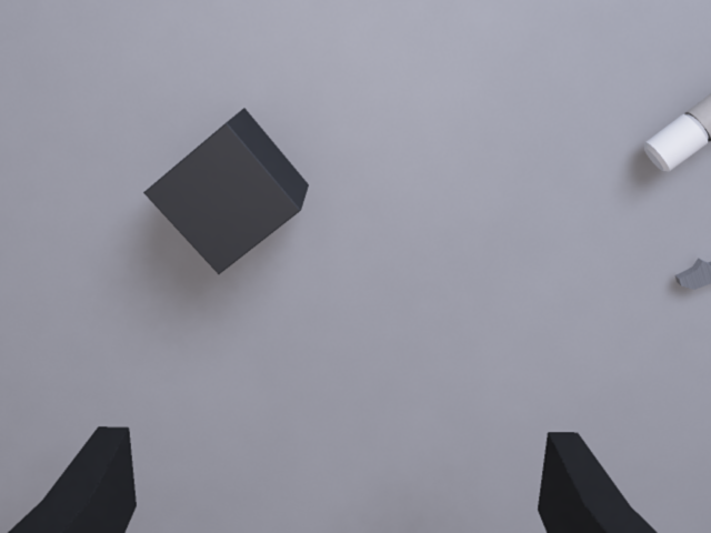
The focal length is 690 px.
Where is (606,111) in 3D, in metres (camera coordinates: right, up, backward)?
(0.063, 0.039, -0.175)

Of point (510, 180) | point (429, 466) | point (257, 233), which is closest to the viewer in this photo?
point (257, 233)

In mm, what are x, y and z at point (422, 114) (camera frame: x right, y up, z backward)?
(17, 38, -176)

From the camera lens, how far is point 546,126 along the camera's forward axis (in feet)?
0.579

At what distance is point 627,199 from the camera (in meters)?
0.183

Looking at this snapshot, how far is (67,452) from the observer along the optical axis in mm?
212

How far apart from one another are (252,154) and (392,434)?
0.325 ft

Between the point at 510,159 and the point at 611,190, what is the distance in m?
0.028

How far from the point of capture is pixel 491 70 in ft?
0.564

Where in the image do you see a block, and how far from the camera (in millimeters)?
(230, 192), 157 millimeters

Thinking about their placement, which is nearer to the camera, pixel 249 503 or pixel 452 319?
pixel 452 319

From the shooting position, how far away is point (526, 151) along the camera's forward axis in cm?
17.9

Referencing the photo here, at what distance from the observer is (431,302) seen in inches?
7.62

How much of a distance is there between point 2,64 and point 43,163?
26 mm

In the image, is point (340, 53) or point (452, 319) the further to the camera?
point (452, 319)

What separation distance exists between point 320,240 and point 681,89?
99 millimetres

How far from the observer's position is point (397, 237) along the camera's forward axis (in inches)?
7.36

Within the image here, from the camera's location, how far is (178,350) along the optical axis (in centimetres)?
20.0
